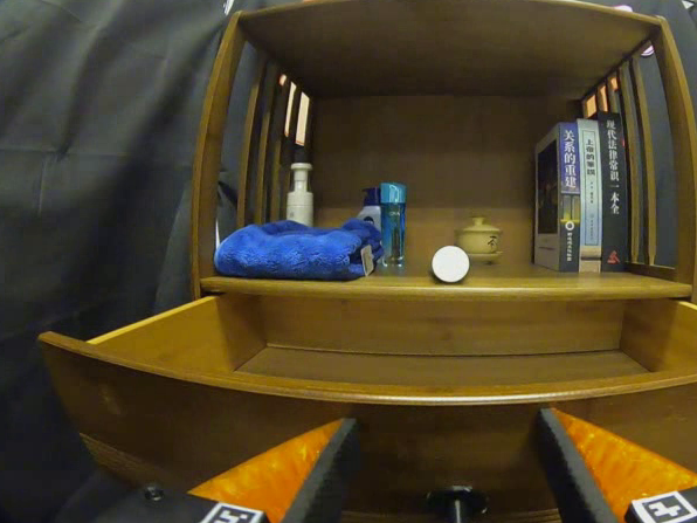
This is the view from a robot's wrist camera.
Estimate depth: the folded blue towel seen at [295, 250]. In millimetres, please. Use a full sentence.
The camera is separated from the folded blue towel seen at [295, 250] by 415 mm.

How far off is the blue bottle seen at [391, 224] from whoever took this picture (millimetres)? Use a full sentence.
The estimated depth of the blue bottle seen at [391, 224] from the camera is 634 mm.

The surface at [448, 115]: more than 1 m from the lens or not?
No

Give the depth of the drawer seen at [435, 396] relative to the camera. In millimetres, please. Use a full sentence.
The distance between the lens and the drawer seen at [435, 396] is 148 mm.

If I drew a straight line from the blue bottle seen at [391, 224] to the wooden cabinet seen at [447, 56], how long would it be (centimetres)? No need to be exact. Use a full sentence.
A straight line from the blue bottle seen at [391, 224] to the wooden cabinet seen at [447, 56] would be 34 cm long.

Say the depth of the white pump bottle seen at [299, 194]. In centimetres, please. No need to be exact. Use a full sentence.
The range from the camera to the white pump bottle seen at [299, 194] is 66 cm.

